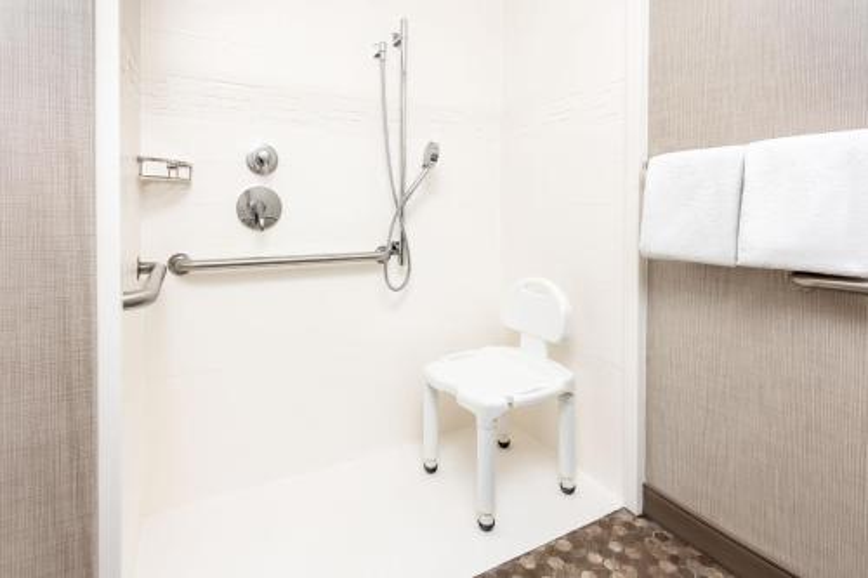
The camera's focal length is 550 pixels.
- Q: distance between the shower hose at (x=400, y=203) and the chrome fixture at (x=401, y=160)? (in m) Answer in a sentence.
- As the crow flies, the shower hose at (x=400, y=203) to the chrome fixture at (x=401, y=160) is 0.16m.
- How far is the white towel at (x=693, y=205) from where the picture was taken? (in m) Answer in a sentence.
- As far as I can tell, the white towel at (x=693, y=205) is 1.50m from the camera.
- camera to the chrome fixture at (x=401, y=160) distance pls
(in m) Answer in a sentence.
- The camera sees the chrome fixture at (x=401, y=160) at a depth of 2.05m.
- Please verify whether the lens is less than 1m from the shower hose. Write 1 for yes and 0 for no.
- 0
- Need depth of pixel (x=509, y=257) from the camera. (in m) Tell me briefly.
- The camera sees pixel (x=509, y=257) at a depth of 2.36m.
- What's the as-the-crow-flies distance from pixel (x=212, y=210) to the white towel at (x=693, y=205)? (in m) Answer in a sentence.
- The distance from pixel (x=212, y=210) to the white towel at (x=693, y=205) is 1.47m.
